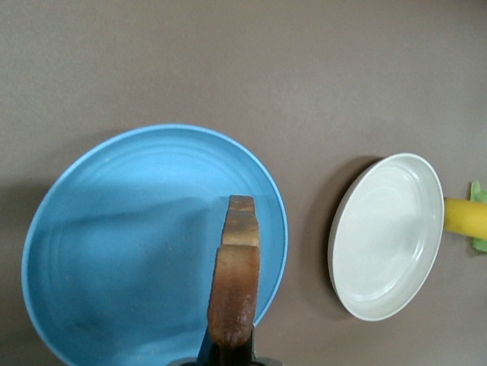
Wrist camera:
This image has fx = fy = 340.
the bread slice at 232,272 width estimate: 0.019 m.
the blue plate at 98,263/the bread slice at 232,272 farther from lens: The blue plate.
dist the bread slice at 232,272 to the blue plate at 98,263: 0.143 m.
